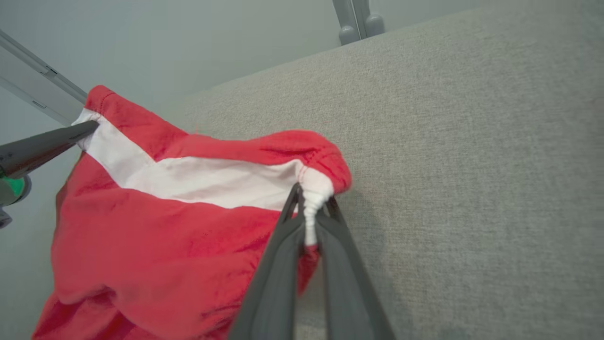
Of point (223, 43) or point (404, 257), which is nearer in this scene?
point (404, 257)

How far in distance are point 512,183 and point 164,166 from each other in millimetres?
226

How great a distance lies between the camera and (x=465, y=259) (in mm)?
109

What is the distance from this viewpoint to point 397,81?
192 mm

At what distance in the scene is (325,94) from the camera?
22.1cm

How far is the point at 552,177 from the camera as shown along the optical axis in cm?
11.1

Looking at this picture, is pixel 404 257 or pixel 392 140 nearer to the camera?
pixel 404 257

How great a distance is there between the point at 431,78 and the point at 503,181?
0.097 meters

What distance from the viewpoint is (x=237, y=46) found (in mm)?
600

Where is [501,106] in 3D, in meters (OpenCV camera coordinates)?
(0.127, -0.039, 0.142)

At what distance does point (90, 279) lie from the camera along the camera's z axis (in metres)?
0.158

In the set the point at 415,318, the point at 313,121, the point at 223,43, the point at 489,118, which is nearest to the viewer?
the point at 415,318

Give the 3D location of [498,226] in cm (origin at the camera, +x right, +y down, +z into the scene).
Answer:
(9.6, 2.8, 11.1)

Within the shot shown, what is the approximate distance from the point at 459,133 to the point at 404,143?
3.3cm

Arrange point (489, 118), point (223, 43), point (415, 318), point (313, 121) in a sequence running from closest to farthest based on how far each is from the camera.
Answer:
point (415, 318)
point (489, 118)
point (313, 121)
point (223, 43)

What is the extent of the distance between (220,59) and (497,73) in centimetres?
64.7

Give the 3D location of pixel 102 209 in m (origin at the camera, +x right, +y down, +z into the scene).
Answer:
(-0.163, 0.033, 0.186)

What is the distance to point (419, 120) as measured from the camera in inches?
6.32

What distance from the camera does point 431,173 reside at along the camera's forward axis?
0.450ft

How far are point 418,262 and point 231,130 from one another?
0.681 ft

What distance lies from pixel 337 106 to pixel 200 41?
0.570 m

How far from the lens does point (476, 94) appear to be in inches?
6.07

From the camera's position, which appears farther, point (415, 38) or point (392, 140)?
point (415, 38)
